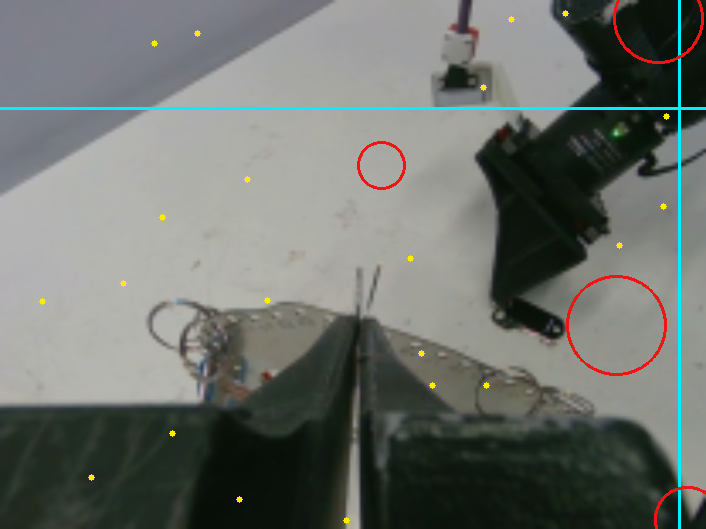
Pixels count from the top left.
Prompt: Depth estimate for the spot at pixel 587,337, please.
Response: It's 353 mm away.

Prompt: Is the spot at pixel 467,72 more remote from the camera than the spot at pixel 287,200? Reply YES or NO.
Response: NO

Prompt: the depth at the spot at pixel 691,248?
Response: Close to 385 mm.

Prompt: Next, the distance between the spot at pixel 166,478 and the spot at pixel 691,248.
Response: It's about 463 mm.

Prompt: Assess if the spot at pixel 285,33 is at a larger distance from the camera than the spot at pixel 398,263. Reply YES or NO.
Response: YES

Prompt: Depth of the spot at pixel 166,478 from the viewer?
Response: 31 mm or so.

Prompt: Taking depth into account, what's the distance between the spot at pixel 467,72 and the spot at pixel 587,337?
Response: Roughly 213 mm in a straight line.

